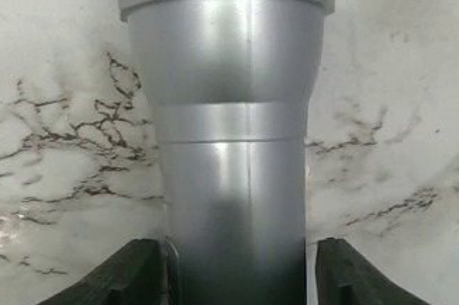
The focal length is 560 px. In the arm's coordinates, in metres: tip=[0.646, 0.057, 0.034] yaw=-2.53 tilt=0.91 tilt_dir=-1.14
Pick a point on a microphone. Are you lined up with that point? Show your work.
Microphone: at (230, 162)
Where the gripper would land, going straight down: (237, 251)
Gap right in the picture: about -0.006 m
Gap up in the picture: about 0.023 m
Picture right, in the arm's axes = (cos(yaw), sin(yaw)) = (cos(-2.53), sin(-2.53)) = (-0.819, -0.574)
Picture up, in the arm's axes = (-sin(yaw), cos(yaw)) = (0.574, -0.819)
Move = gap right * picture right + gap up * picture up = -0.006 * (-0.819, -0.574) + 0.023 * (0.574, -0.819) = (0.018, -0.015) m
Goal = tip + move = (0.646, 0.057) + (0.018, -0.015) = (0.664, 0.042) m
Distance to move = sqrt(0.018^2 + (-0.015)^2) = 0.023 m
Lined up (within 0.02 m)? 0.023 >= 0.02, so no
